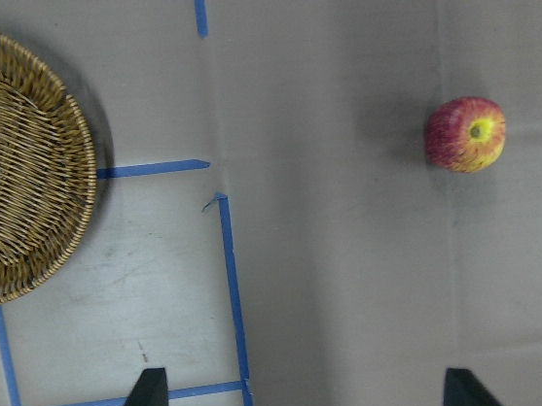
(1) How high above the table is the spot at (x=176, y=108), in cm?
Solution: 0.0 centimeters
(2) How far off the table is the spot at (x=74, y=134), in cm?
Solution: 2.4 centimeters
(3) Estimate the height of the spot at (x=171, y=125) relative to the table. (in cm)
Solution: 0.0 centimeters
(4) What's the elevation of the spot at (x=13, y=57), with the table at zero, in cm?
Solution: 2.9 centimeters
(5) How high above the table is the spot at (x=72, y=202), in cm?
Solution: 1.6 centimeters
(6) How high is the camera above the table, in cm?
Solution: 45.6 centimeters
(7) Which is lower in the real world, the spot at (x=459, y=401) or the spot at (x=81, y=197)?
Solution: The spot at (x=81, y=197)
